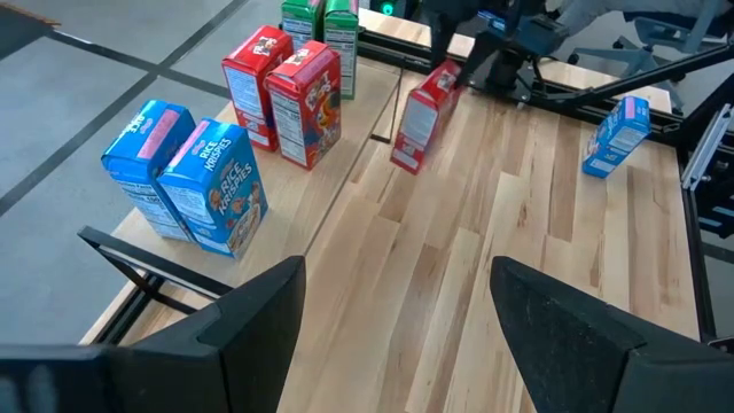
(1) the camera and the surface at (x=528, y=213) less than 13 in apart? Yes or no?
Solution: No
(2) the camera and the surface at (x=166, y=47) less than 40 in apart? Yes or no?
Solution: No
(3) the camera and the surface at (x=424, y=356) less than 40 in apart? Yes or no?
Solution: Yes
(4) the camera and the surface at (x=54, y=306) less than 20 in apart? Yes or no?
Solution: No
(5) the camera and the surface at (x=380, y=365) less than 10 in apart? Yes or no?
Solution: No
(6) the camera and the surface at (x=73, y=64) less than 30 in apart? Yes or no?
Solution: No
